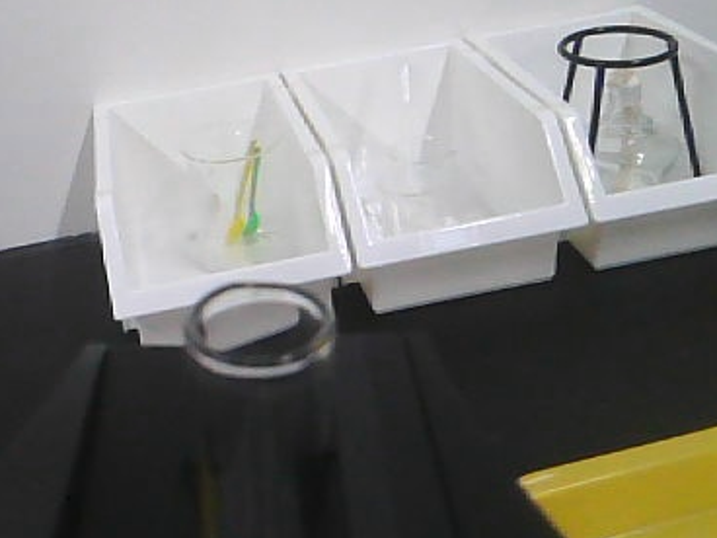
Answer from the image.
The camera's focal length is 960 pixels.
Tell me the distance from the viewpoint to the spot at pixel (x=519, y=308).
671 millimeters
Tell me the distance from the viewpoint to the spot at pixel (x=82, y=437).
93 millimeters
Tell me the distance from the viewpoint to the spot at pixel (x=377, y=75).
805 millimeters
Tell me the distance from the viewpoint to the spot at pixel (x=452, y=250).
634 millimeters
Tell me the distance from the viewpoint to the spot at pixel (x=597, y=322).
652 millimeters
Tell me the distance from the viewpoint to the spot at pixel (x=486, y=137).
758 millimeters
